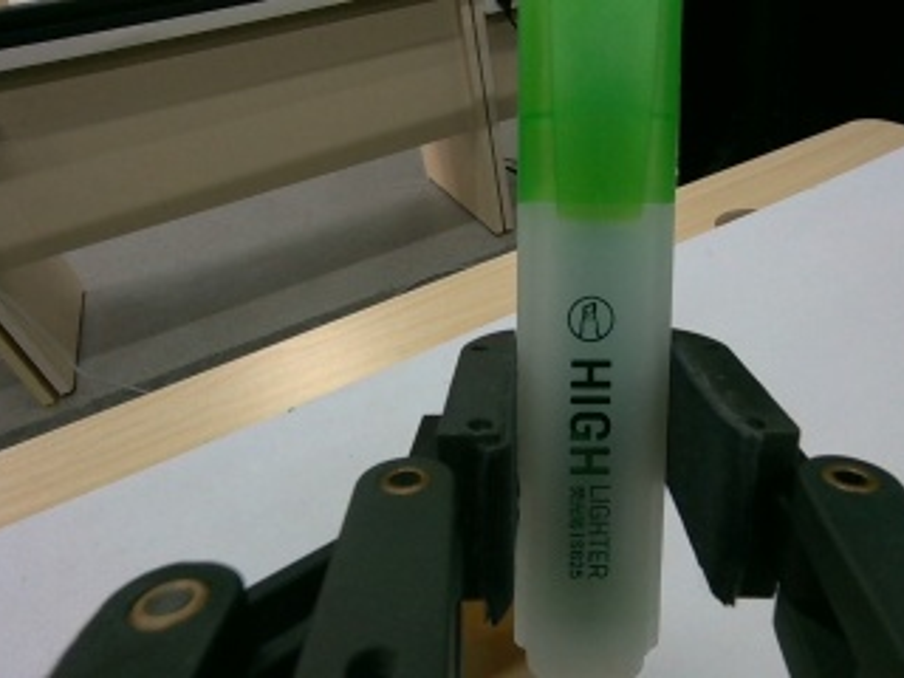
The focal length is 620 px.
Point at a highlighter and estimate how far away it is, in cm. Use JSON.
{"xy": [600, 46], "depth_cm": 7.7}
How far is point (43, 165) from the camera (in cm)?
122.7
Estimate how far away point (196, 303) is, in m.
1.78
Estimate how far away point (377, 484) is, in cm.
6.9
